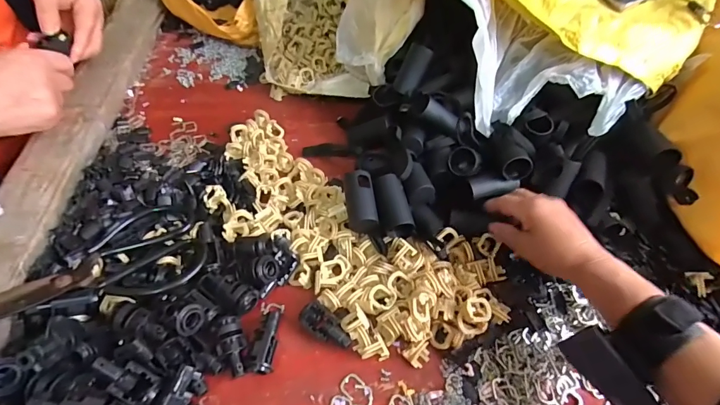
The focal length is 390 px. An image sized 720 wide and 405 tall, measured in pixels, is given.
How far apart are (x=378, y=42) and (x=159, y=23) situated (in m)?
0.394

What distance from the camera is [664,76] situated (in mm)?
433

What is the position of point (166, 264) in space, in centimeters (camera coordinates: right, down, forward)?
(-19.0, 6.1, 38.5)

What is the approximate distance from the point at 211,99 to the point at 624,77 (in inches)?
20.77

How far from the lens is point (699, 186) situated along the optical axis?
0.415 meters

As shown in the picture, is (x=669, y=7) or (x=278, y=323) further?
(x=669, y=7)

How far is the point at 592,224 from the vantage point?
41.0cm

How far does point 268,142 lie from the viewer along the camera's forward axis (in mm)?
507

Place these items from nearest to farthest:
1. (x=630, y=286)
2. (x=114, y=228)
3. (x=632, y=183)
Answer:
(x=630, y=286)
(x=114, y=228)
(x=632, y=183)

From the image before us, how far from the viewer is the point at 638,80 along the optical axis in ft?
1.410

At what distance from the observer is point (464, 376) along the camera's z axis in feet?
1.171

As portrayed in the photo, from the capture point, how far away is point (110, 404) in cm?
27.1

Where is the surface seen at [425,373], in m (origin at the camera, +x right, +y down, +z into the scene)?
(0.060, 0.157, 0.361)

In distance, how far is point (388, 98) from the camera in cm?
49.4

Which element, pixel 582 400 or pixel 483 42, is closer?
pixel 582 400

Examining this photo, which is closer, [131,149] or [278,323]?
[278,323]

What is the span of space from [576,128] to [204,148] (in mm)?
462

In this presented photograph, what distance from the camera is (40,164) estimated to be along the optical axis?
1.427ft

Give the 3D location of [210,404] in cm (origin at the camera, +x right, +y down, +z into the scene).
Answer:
(-12.8, 17.3, 33.5)

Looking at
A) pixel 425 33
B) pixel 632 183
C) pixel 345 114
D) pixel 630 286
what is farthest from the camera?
pixel 345 114

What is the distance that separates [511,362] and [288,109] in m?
0.423

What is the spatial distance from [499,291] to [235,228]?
28.4 centimetres

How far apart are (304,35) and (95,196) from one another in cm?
36.7
